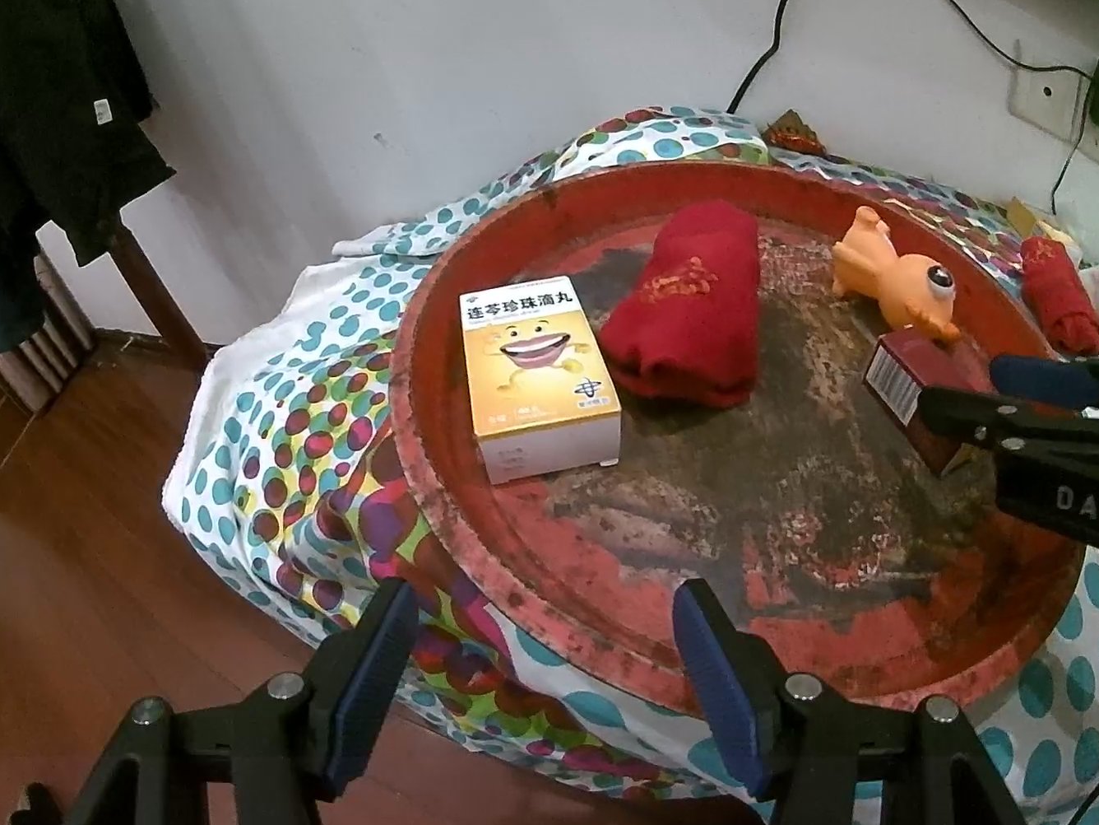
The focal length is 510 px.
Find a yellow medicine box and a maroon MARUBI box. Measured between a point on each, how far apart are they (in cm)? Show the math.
Yellow medicine box: at (540, 384), depth: about 17.8 cm
Maroon MARUBI box: at (902, 375), depth: about 17.2 cm
Offset across the image: about 15.2 cm
Depth offset = 17.8 - 17.2 = 0.6 cm
Total distance = sqrt(offset across the image^2 + depth offset^2) = sqrt(15.2^2 + 0.6^2) = 15.2 cm
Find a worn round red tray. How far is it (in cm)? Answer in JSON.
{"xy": [421, 342], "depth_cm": 19.7}
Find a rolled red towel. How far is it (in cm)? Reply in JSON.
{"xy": [684, 309], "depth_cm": 17.2}
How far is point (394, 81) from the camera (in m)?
0.477
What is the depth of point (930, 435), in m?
0.163
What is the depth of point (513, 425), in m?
0.168
